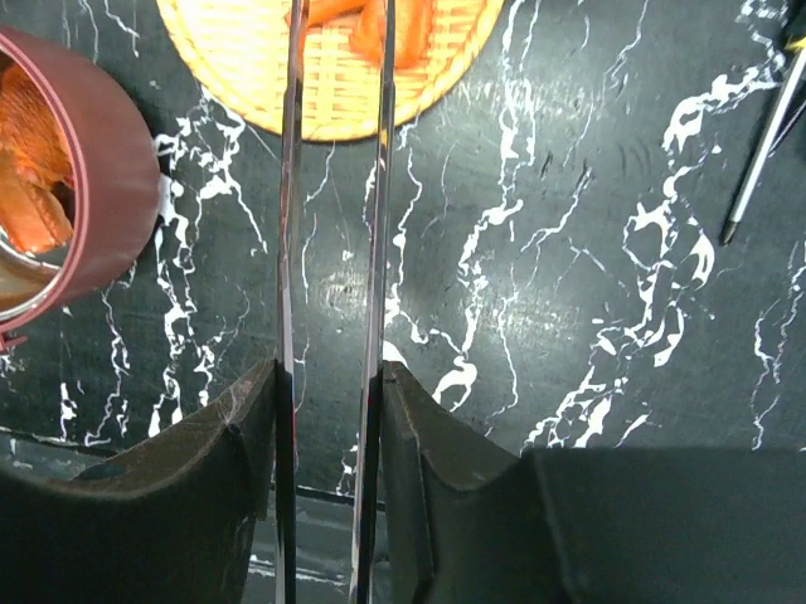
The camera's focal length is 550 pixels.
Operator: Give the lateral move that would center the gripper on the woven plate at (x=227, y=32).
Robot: Left: 2.2 inches.
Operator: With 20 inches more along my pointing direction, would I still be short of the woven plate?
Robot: No.
